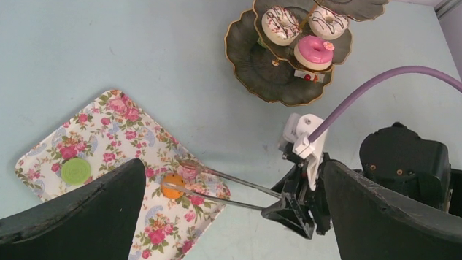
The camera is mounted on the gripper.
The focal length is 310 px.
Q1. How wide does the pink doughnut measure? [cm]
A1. 6.5 centimeters

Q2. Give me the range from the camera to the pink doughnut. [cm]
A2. 53.8 centimeters

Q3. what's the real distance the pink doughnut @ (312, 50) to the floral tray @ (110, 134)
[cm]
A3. 38.1 centimeters

